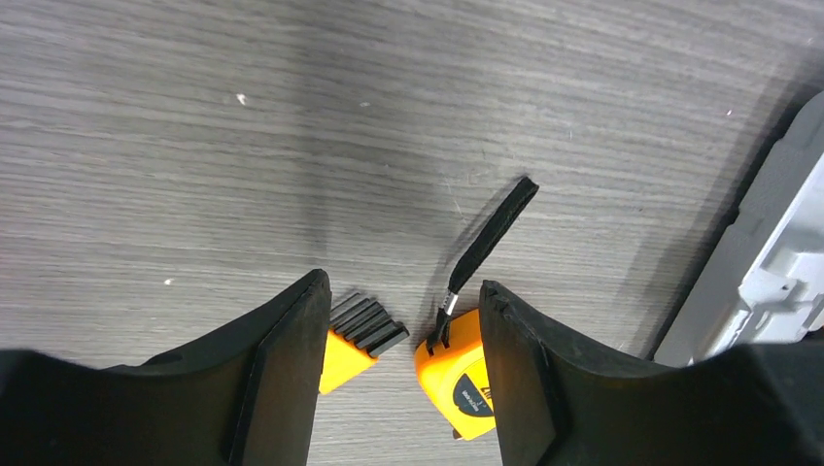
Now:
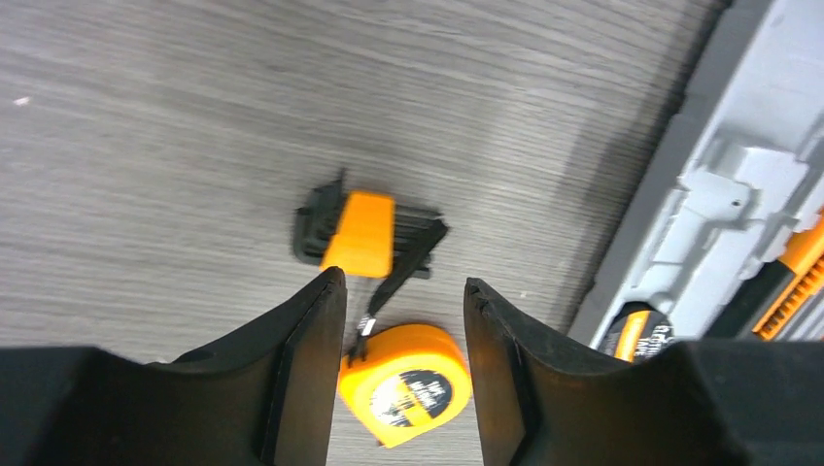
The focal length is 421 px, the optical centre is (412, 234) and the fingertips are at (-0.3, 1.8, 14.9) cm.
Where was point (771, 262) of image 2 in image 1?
[815, 330]
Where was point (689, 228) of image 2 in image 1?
[741, 312]
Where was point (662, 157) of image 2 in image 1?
[717, 257]
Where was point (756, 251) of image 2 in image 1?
[804, 324]
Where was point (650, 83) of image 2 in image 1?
[705, 199]
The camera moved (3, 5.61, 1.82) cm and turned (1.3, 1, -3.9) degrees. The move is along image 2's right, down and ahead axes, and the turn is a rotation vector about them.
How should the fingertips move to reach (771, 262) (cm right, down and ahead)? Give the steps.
Same point in image 1: (815, 330)
Lens distortion: small
With the camera's turn undone = (815, 330) rotated by (-1.3, -1, 3.9) degrees = (796, 365)
Shift in y = 365 − 262 = 103 px
Pixels from centre = 365 − 234 = 131 px
Depth = (focal length × move down − pixels from centre × move ahead) ÷ shift = (421 × 5.61 − 131 × 1.82) ÷ 103 = (2361.81 − 238.42) ÷ 103 = 2123.39 ÷ 103 = 20.6 cm
Right of the camera ≈ 17.8 cm
Down from the camera ≈ 1.4 cm
From the fingertips = (right, down, depth) − fingertips = (17.8, 1.4, 20.6) − (-0.3, 1.8, 14.9) = (18.1, -0.4, 5.7) cm
Between the fingers? no
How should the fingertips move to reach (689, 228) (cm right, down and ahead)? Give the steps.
Same point in image 1: (741, 312)
Lens distortion: small
With the camera's turn undone = (741, 312) rotated by (-1.3, -1, 3.9) degrees = (725, 343)
Shift in y = 343 − 228 = 115 px
Pixels from centre = 343 − 234 = 109 px
Depth = (focal length × move down − pixels from centre × move ahead) ÷ shift = (421 × 5.61 − 109 × 1.82) ÷ 115 = (2361.81 − 198.38) ÷ 115 = 2163.43 ÷ 115 = 18.8 cm
Right of the camera = (x − centre x) × depth ÷ focal length = (689 − 412) × 18.8 ÷ 421 = 12.4 cm
Down from the camera = (y − centre y) × depth ÷ focal length = (228 − 234) × 18.8 ÷ 421 = -0.3 cm
From the fingertips = (right, down, depth) − fingertips = (12.4, -0.3, 18.8) − (-0.3, 1.8, 14.9) = (12.7, -2.1, 3.9) cm
Between the fingers? no
